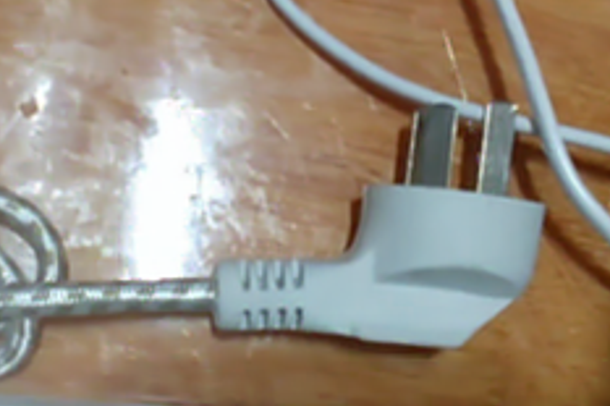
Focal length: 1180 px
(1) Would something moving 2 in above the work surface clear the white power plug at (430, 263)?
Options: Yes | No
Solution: Yes
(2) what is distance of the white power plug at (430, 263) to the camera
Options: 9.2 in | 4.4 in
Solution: 9.2 in
